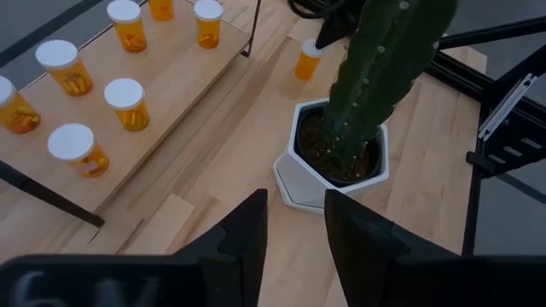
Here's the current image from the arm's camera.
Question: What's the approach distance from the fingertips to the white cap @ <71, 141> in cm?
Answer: 19.3

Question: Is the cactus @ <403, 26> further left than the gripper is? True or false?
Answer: False.

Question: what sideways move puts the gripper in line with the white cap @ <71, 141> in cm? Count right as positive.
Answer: -23.7

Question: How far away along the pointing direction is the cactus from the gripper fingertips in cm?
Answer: 11.4

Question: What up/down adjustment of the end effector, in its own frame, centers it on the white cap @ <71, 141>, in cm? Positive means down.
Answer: 3.4

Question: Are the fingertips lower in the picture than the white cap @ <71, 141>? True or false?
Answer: True.

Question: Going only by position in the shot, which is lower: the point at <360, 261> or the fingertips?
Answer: The point at <360, 261>.

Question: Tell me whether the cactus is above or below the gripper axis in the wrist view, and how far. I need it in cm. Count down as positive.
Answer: -7.5

